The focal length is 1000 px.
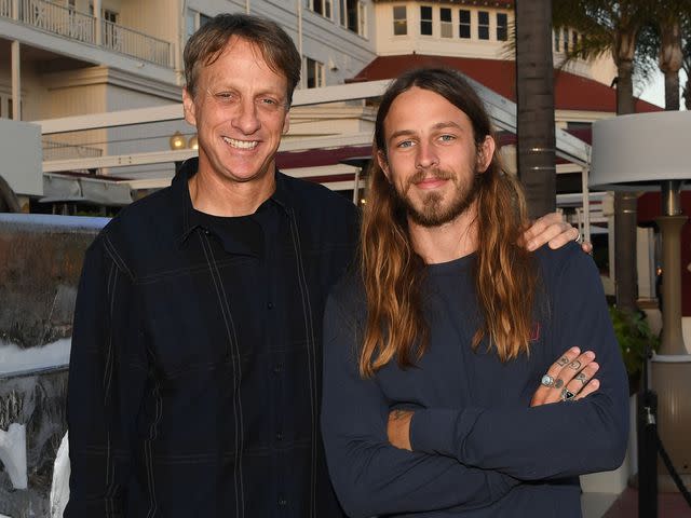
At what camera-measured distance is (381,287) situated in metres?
2.60

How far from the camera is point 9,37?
21.5 metres

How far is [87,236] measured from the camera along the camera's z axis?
2.84m

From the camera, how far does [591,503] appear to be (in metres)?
7.39

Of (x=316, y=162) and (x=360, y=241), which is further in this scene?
(x=316, y=162)

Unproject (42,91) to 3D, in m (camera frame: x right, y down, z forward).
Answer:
(-7.82, -4.33, 25.92)

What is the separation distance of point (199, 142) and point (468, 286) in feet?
2.72

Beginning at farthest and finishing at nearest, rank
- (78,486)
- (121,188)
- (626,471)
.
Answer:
(121,188) → (626,471) → (78,486)

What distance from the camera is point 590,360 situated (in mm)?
2412

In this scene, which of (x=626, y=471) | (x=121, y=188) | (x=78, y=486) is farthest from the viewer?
(x=121, y=188)

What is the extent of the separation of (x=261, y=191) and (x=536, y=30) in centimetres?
451

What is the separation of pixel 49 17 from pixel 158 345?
918 inches

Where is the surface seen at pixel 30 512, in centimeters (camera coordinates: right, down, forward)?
(-78, 63, 249)

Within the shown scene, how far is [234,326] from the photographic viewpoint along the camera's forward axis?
2535 millimetres

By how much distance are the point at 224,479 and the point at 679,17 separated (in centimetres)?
1894

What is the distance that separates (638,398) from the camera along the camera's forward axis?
8641 mm

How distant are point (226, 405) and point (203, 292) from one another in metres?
0.29

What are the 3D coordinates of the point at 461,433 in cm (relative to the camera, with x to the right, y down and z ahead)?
(27, 40, 231)

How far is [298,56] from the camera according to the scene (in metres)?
2.68

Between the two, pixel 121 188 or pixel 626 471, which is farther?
pixel 121 188

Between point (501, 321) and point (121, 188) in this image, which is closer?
point (501, 321)

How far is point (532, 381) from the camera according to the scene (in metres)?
2.47

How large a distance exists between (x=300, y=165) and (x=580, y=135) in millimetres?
4394
